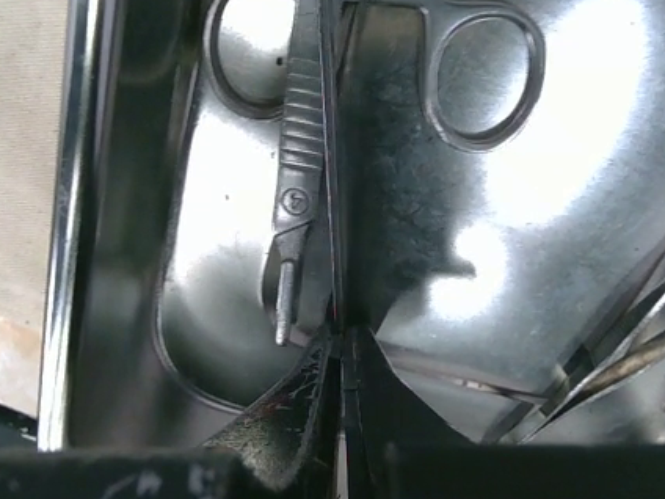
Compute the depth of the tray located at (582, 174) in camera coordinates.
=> about 13 centimeters
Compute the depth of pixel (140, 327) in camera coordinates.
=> about 14 centimeters
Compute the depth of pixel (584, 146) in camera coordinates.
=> about 13 centimeters
